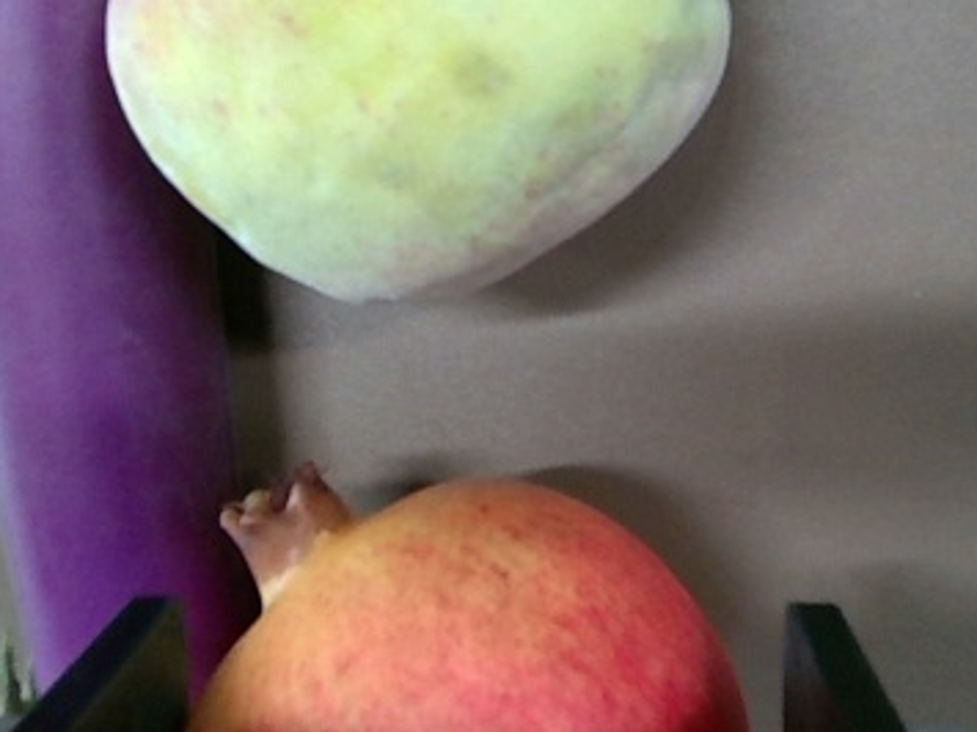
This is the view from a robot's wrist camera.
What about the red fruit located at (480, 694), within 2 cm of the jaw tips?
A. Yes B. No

B

